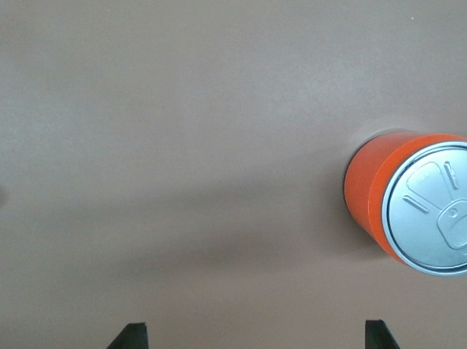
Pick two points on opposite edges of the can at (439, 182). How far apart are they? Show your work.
Physical size ≈ 16.3 cm
Opposite edges: (399, 260), (463, 137)
Size in the image = √((463 - 399)² + (260 - 137)²) = 139 px
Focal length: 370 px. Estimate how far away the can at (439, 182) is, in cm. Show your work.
Depth = focal length · physical size / size in the image = 370 · 16.3 / 139 = 43.4 cm
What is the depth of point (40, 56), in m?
0.594
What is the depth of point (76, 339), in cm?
68.3
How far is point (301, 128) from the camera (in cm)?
61.6
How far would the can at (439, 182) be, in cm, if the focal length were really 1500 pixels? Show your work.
Depth = focal length · physical size / size in the image = 1500 · 16.3 / 139 = 175.9 cm
